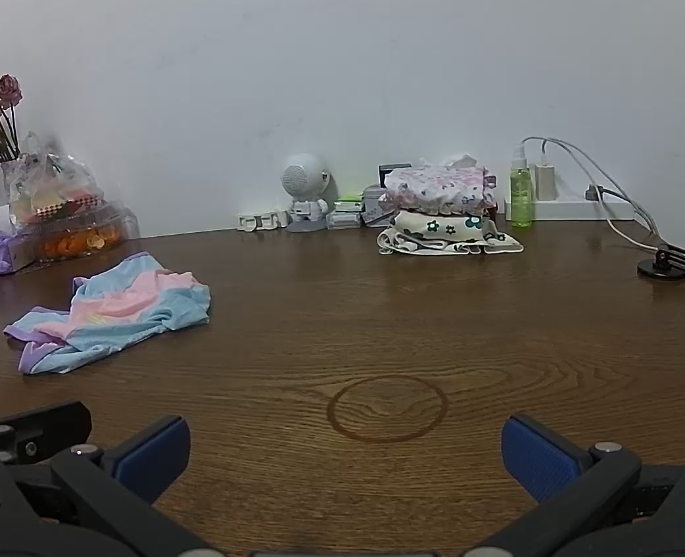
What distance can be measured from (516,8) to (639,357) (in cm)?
62.8

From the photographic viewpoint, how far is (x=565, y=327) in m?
0.382

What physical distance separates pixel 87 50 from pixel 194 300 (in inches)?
30.55

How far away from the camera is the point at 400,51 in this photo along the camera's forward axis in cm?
76.4

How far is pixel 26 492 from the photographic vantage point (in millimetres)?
70

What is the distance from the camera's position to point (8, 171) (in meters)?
0.914

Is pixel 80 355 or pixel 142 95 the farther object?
pixel 142 95

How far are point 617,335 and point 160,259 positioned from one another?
2.272 feet

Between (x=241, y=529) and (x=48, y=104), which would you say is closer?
(x=241, y=529)

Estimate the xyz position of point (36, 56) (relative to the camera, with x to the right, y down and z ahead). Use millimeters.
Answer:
(-736, -545, 929)

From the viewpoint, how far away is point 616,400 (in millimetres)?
273

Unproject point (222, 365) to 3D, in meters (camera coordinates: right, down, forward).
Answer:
(-0.099, 0.071, 0.391)

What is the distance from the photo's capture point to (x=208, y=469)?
263 millimetres

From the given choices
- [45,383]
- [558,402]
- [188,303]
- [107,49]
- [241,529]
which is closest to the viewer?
[241,529]

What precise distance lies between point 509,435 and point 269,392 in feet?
0.792

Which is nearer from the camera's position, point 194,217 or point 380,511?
point 380,511

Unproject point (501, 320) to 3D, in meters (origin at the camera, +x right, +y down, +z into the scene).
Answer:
(0.138, 0.036, 0.412)

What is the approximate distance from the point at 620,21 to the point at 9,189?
126.3 centimetres

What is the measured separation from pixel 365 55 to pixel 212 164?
358mm

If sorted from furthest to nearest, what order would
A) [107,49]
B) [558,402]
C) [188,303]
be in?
[107,49]
[188,303]
[558,402]

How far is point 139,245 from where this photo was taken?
3.057ft

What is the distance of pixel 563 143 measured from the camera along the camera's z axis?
737 millimetres

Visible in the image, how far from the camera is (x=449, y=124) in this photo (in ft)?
2.574
